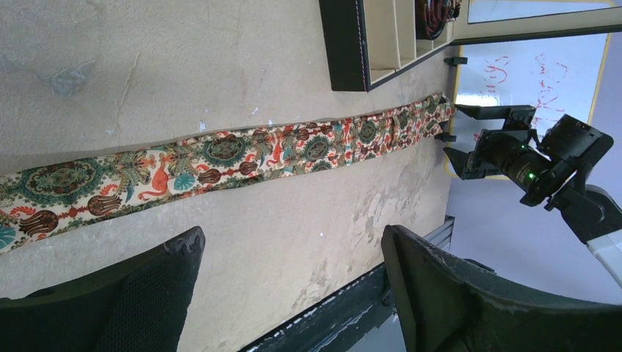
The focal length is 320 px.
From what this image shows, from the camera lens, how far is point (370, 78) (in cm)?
34.4

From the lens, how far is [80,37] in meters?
0.176

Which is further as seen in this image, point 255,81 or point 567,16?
point 567,16

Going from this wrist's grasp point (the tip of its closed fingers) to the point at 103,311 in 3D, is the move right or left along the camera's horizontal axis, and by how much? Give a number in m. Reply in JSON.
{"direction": "left", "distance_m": 0.045}

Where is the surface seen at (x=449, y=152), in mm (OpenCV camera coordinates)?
(267, -52, 628)

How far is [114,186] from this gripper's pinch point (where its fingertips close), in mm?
129

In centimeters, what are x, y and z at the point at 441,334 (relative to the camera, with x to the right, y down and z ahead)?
(3.9, 4.8, 9.5)

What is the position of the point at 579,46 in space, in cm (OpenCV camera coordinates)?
(51.2, -25.8, 60.6)

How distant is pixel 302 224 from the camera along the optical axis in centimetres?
36.4

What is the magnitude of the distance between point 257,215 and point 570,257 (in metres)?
0.749

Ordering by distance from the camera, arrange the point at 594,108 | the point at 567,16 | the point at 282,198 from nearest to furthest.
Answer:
the point at 282,198
the point at 567,16
the point at 594,108

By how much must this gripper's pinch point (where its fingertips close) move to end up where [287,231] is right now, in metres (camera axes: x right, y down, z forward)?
(-0.023, 0.032, 0.197)

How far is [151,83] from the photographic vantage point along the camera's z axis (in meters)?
0.210

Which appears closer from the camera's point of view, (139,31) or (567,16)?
(139,31)

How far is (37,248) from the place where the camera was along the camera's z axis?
17.9 cm

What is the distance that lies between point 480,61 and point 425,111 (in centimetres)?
19.5

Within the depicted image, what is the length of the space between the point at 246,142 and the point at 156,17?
0.109 metres

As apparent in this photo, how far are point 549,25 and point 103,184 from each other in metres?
0.557

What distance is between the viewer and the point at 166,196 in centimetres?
22.6

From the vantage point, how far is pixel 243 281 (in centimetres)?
30.9

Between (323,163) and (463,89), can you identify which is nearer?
(323,163)

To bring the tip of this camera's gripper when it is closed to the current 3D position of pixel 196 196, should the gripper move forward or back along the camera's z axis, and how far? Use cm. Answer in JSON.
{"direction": "forward", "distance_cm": 10.3}

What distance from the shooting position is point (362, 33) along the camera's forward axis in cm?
30.5

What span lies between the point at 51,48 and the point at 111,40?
30 mm

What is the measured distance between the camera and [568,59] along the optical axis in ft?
1.995

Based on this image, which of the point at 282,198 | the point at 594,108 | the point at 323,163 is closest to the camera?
the point at 282,198

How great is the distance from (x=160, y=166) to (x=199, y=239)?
0.318 feet
